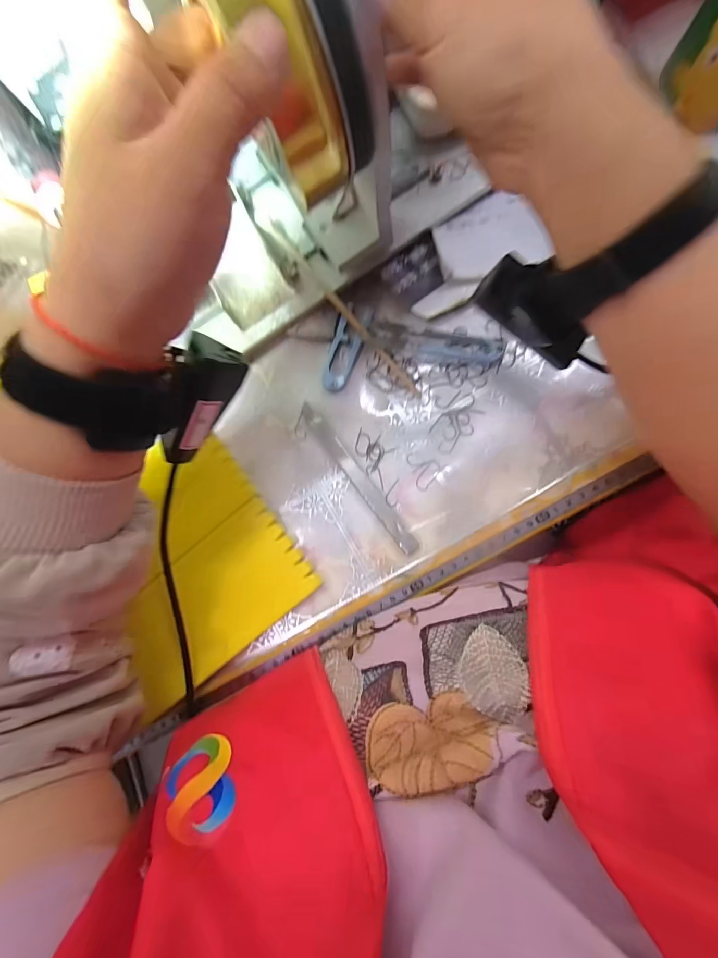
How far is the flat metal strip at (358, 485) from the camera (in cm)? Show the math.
Edge pixels: (301, 406), (416, 552)
Real span ≈ 13.7 cm
Span in pixels = √((416 - 301)² + (552 - 406)²) = 186 px
Focal length ≈ 400 px
Distance = focal length · real span / span in pixels = 400 · 13.7 / 186 = 29.5 cm
